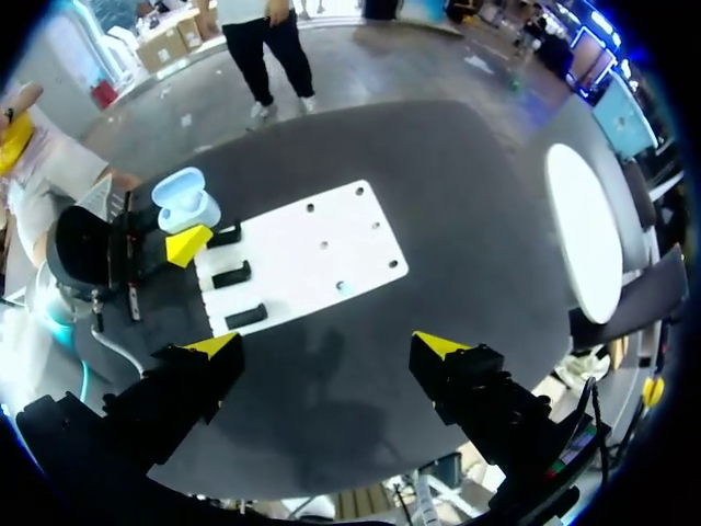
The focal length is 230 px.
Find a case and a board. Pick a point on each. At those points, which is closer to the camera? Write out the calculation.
Case: at (183, 202), depth: about 15.1 cm
Board: at (311, 243), depth: about 32.4 cm
Depths: 15.1 < 32.4
Closer to the camera: case
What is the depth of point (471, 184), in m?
0.363
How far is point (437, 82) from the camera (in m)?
1.331
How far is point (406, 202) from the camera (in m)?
0.350
